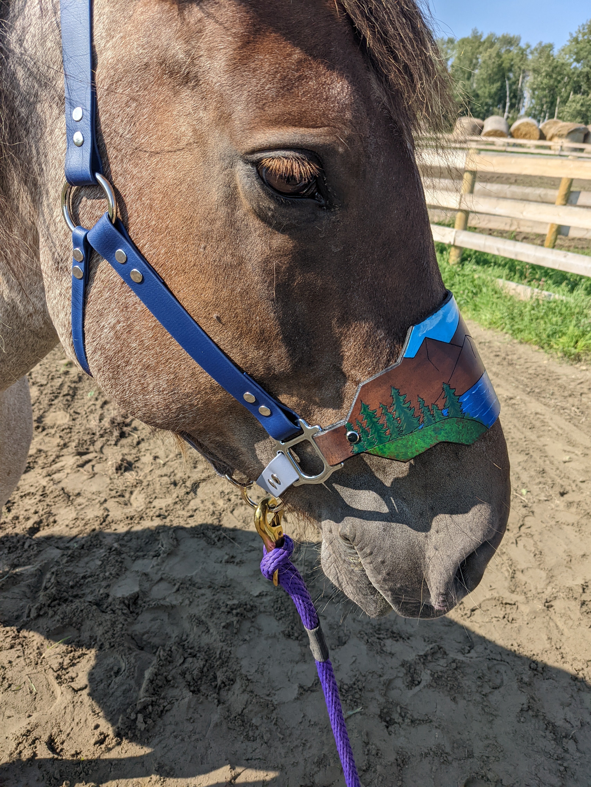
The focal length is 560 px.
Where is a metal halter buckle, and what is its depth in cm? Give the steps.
Pixel: (319, 453)
Endpoints: (298, 419), (321, 483)
Size in pixels = √((321 − 298)² + (483 − 419)²) = 68 px
True size ≈ 5.7 cm
Depth = focal length × true size ÷ size in pixels = 560 × 5.7 ÷ 68 = 46.9 cm
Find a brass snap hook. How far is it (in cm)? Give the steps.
Pixel: (269, 527)
Endpoints: (266, 497), (277, 585)
Size in pixels = √((277 − 266)² + (585 − 497)²) = 89 px
True size ≈ 8.4 cm
Depth = focal length × true size ÷ size in pixels = 560 × 8.4 ÷ 89 = 52.9 cm
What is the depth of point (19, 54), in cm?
45.3
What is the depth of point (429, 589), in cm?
48.0
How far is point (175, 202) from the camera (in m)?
0.423
